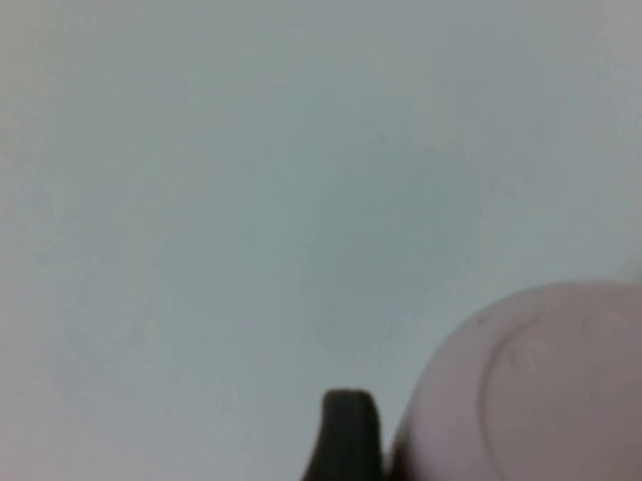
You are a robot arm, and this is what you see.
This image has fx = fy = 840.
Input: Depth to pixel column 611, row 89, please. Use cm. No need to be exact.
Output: The depth is 46 cm.
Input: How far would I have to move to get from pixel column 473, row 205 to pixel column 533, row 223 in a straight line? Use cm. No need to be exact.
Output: ~4 cm
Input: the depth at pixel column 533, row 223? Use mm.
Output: Close to 475 mm.
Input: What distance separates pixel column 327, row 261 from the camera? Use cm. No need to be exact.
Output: About 44 cm.
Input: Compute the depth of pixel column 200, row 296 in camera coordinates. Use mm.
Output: 423 mm from the camera.
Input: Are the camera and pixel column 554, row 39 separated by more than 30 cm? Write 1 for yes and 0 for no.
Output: 1
